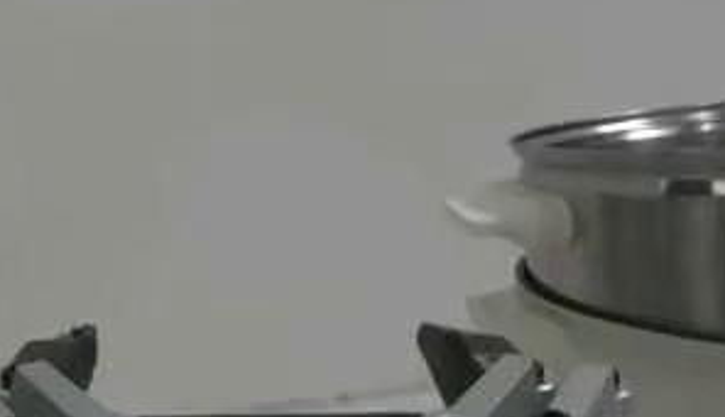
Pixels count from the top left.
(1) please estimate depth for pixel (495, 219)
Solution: About 37.4 centimeters.
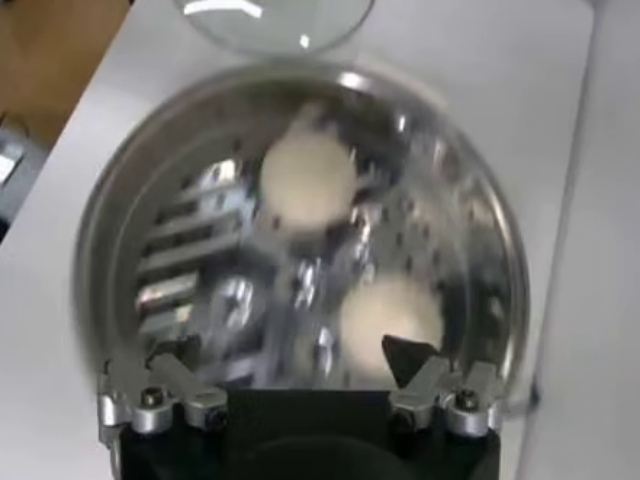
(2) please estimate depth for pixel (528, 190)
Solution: About 60.8 centimeters.
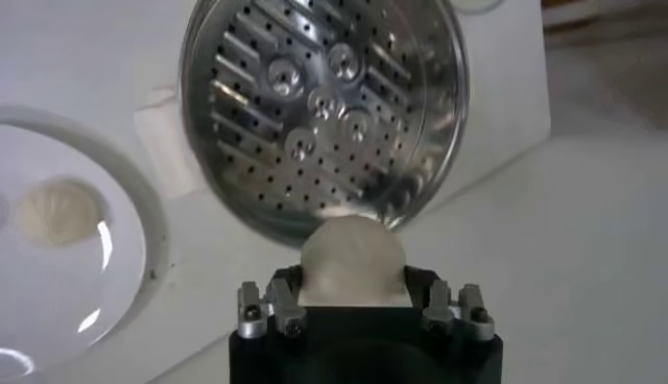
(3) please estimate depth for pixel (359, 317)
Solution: About 15.4 centimeters.
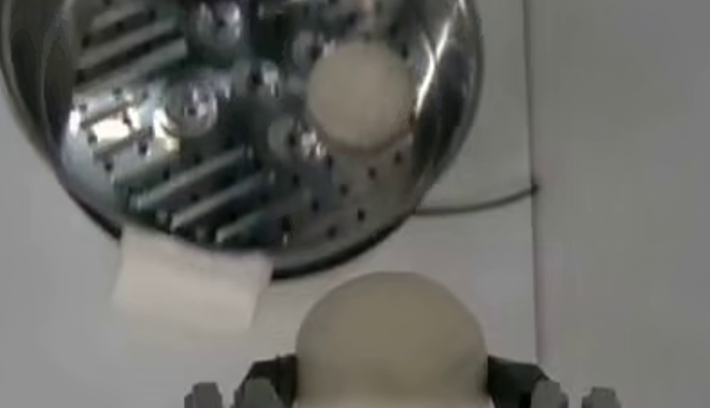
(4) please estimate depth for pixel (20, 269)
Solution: About 50.1 centimeters.
